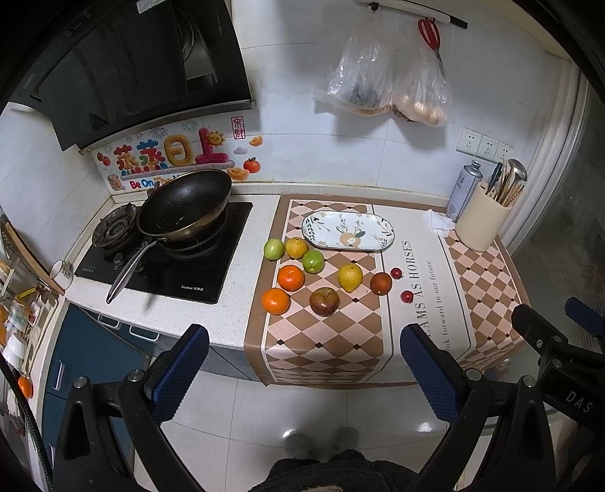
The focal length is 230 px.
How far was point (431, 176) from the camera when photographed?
27.37 inches

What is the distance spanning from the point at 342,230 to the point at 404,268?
21.1cm

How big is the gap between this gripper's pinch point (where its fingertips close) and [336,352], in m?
0.37

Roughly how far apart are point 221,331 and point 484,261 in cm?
80.7

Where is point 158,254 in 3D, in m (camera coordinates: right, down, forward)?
(-0.456, -0.010, 0.624)

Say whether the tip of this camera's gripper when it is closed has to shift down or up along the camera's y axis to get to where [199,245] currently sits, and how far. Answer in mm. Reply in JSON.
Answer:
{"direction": "up", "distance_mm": 67}

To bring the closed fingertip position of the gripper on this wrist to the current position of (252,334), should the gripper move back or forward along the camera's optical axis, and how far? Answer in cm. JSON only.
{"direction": "forward", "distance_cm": 34.8}

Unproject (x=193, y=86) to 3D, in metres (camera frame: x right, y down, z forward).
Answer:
(-0.292, -0.451, 0.439)

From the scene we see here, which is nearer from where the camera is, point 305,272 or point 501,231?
point 305,272

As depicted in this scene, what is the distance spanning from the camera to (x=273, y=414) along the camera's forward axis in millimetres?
948

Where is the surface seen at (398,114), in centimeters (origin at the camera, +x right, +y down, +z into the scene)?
(26.7, -40.3, 52.7)

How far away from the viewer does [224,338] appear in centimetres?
47.2

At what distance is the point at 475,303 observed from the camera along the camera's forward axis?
0.51 meters

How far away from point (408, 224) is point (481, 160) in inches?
15.23

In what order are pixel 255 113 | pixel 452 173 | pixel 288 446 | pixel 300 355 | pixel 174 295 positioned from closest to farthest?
1. pixel 300 355
2. pixel 174 295
3. pixel 255 113
4. pixel 452 173
5. pixel 288 446

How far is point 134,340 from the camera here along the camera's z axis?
0.93 meters

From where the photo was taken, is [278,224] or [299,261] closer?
[299,261]

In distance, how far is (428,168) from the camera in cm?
67.4

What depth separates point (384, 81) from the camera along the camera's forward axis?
1.388 feet

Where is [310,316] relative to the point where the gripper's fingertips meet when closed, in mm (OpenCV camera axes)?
(14, 98, 378)

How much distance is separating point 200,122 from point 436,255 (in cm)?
84.9

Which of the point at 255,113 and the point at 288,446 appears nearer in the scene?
the point at 255,113

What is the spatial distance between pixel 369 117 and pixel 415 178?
0.911 feet

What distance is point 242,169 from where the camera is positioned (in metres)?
0.75

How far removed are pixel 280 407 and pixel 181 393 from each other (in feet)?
3.72

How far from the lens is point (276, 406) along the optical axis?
97.9 cm

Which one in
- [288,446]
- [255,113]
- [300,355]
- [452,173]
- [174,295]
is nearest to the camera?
[300,355]
